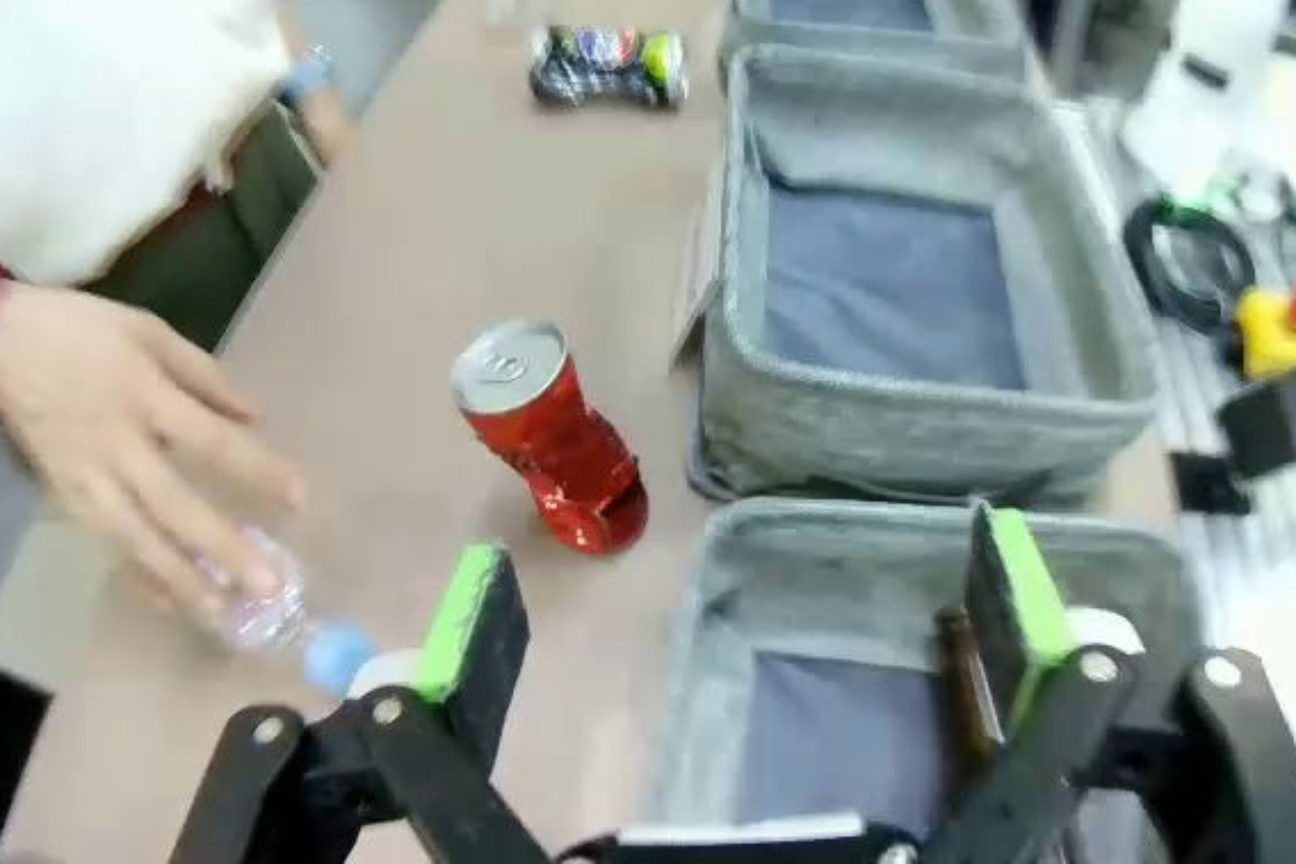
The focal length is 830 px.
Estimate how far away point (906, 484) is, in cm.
35.6
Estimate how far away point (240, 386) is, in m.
0.49
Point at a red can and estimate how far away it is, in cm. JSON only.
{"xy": [551, 436], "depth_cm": 33.3}
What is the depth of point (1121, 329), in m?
0.37
